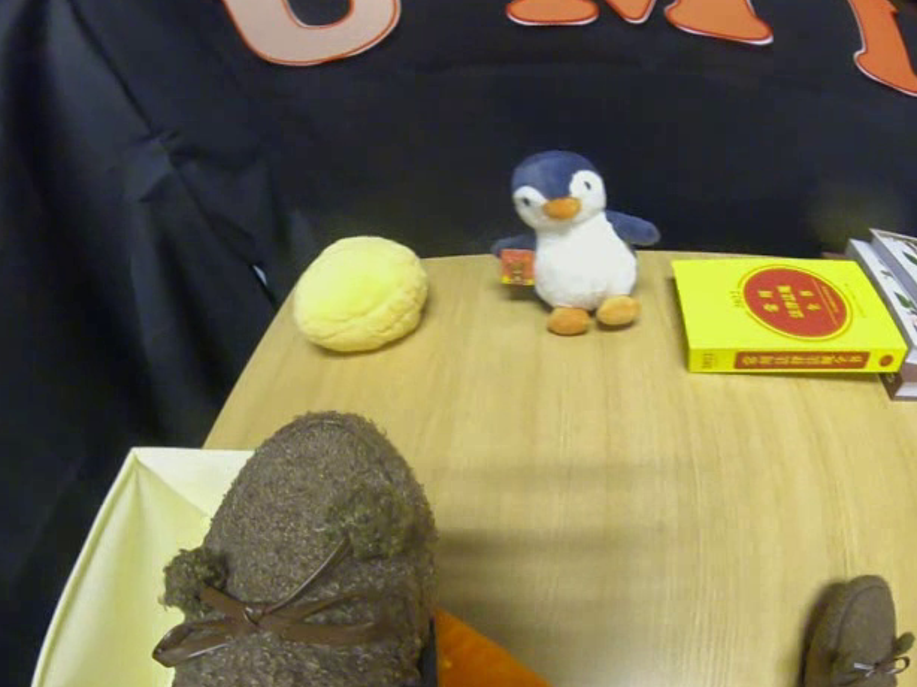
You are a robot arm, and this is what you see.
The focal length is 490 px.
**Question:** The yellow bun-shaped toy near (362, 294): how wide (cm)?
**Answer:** Something like 16.1 centimeters.

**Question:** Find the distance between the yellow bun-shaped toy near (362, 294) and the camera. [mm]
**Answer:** Estimated at 549 millimeters.

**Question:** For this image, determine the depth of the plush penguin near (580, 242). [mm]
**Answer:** The camera is 485 millimeters from the plush penguin near (580, 242).

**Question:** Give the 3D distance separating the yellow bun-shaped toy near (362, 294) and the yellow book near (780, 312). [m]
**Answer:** Looks like 0.482 meters.

